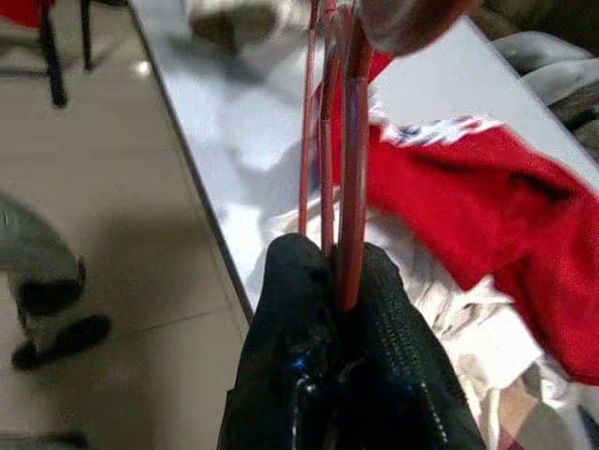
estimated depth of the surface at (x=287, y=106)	407 millimetres
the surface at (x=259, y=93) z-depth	400 millimetres
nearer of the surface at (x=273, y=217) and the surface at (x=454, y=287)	The surface at (x=454, y=287)
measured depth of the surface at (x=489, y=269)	254 millimetres
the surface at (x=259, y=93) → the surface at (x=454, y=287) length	271 millimetres
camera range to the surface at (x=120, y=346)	875 millimetres
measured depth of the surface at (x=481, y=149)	304 millimetres
